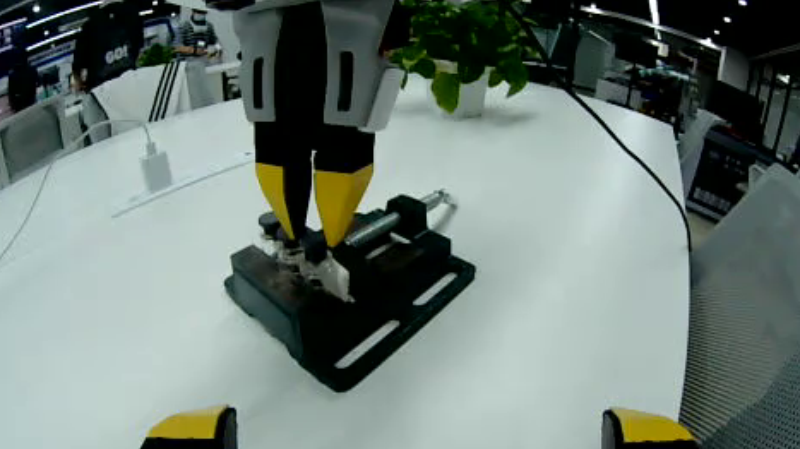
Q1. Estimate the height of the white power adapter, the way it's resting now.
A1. Approx. 5.4 centimetres.

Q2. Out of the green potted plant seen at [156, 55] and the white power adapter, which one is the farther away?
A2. The green potted plant.

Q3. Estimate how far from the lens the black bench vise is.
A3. Approx. 24.8 centimetres.

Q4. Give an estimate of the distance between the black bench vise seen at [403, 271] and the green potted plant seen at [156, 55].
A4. Approx. 350.8 centimetres.

